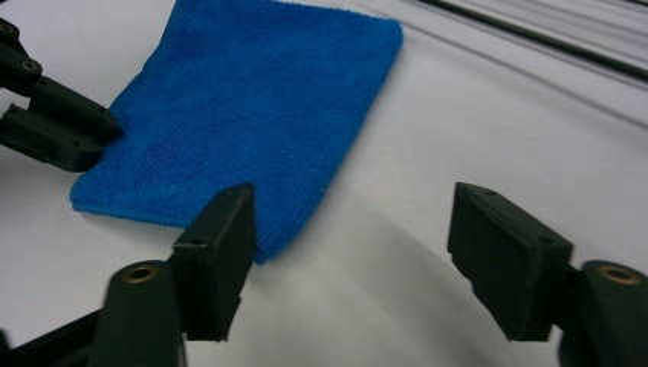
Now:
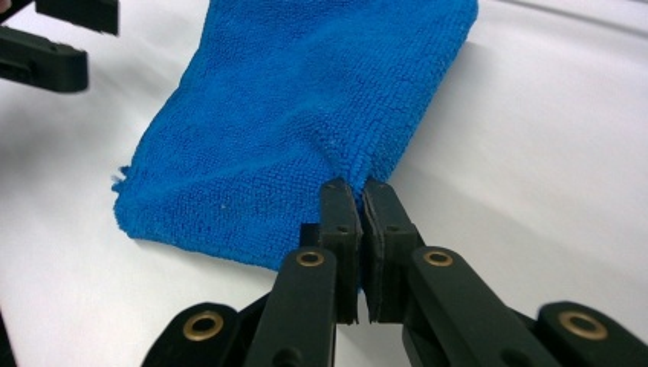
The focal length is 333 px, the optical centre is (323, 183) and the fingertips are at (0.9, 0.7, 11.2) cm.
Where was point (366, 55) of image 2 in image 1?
[314, 86]
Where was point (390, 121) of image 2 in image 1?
[332, 142]
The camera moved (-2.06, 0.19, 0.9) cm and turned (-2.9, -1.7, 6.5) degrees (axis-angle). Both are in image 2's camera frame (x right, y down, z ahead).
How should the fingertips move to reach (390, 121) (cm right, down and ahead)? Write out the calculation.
In image 1: (332, 142)
Lens distortion: small
Without the rotation = (332, 142) rotated by (2.9, 1.7, -6.5) degrees = (336, 123)
Disparity in x = 336 − 390 = -54 px
Pixels from centre = 336 − 323 = 13 px
Depth = (focal length × move right − pixels from centre × move ahead) ÷ disparity = (333 × (-2.06) − 13 × 0.9) ÷ (-54) = (-685.98 − 11.7) ÷ (-54) = -697.68 ÷ (-54) = 12.9 cm
Right of the camera = (x − centre x) × depth ÷ focal length = (390 − 323) × 12.9 ÷ 333 = 2.6 cm
Down from the camera = (y − centre y) × depth ÷ focal length = (121 − 183) × 12.9 ÷ 333 = -2.4 cm
Offset = (right, down, depth) − fingertips = (2.6, -2.4, 12.9) − (0.9, 0.7, 11.2) = (1.7, -3.1, 1.7) cm
If I closed now, would that point be between the fingertips? no
